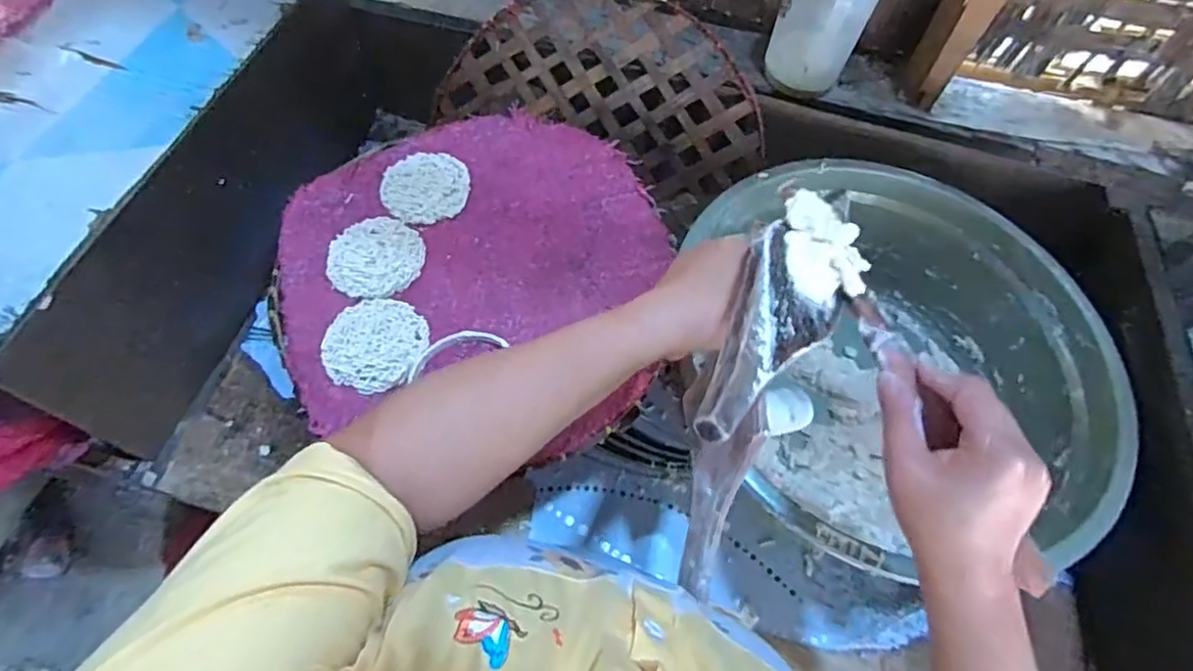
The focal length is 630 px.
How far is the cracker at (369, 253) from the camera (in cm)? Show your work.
Endpoints: (327, 258), (426, 258)
Actual size ≈ 8.6 cm
Size in pixels = 426 − 327 = 99 px
Distance = focal length × actual size ÷ size in pixels = 630 × 8.6 ÷ 99 = 54.7 cm
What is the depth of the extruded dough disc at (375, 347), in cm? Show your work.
Endpoints: (320, 346), (429, 346)
Actual size ≈ 8.7 cm
Size in pixels = 429 − 320 = 109 px
Distance = focal length × actual size ÷ size in pixels = 630 × 8.7 ÷ 109 = 50.3 cm
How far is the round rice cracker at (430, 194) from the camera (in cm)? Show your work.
Endpoints: (378, 189), (470, 189)
Actual size ≈ 8.6 cm
Size in pixels = 470 − 378 = 92 px
Distance = focal length × actual size ÷ size in pixels = 630 × 8.6 ÷ 92 = 58.9 cm
